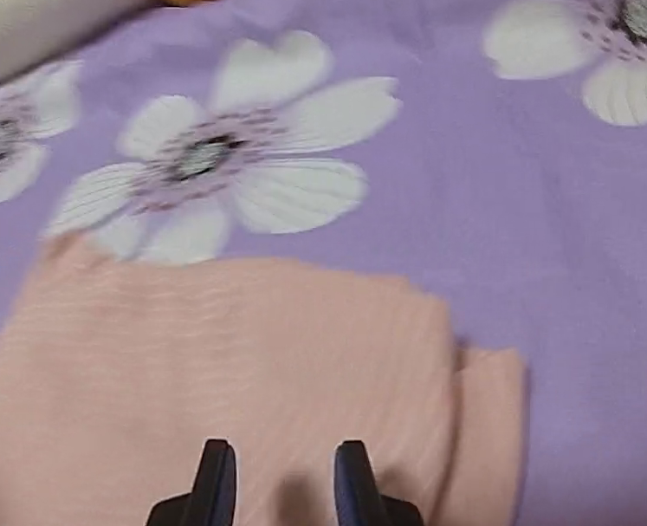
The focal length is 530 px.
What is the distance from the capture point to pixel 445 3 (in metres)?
0.337

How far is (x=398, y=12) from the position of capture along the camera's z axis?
0.349 meters

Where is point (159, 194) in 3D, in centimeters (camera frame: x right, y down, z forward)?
(-10.2, -4.5, 32.3)

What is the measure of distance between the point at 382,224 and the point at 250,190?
8.7 centimetres

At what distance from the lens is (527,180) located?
0.244m

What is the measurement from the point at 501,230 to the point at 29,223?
0.329m

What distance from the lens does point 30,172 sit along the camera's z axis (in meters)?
0.425

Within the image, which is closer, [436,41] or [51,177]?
[436,41]

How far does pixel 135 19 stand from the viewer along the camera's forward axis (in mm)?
442

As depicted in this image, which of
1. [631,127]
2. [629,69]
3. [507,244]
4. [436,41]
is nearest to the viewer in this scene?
[507,244]

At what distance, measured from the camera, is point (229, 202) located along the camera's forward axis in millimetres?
295

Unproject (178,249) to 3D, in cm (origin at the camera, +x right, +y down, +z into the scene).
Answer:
(-7.7, -0.8, 27.8)

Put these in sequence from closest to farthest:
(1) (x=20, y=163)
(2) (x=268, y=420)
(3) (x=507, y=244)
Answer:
(2) (x=268, y=420) < (3) (x=507, y=244) < (1) (x=20, y=163)

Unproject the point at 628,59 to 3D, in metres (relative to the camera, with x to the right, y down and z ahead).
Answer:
(0.205, -0.142, 0.297)

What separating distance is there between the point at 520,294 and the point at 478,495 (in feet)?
0.300

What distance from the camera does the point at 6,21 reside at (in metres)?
0.410

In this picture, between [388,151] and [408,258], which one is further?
[388,151]

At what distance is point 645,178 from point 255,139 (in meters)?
0.232

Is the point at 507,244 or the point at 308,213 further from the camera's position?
the point at 308,213

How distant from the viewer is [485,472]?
13.7 centimetres

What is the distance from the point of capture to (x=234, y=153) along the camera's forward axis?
1.085 ft

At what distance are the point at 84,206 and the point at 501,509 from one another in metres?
0.325
